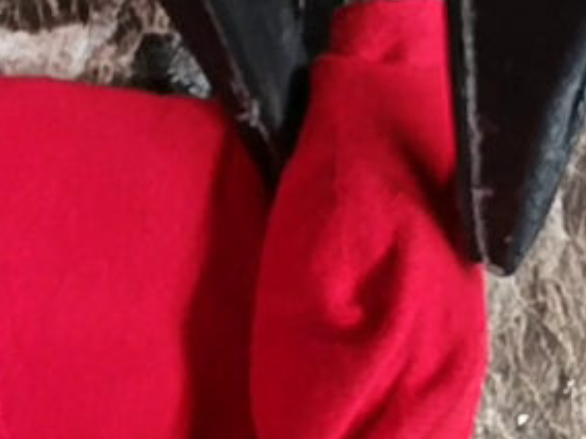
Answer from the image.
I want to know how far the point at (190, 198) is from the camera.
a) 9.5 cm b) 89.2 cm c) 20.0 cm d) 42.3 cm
a
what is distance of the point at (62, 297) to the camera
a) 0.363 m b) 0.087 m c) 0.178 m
b
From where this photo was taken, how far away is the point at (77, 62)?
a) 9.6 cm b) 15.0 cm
a
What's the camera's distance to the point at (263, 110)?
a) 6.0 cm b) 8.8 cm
b
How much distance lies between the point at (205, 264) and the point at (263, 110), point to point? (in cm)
2.3 cm
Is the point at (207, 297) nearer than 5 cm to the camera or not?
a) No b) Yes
a
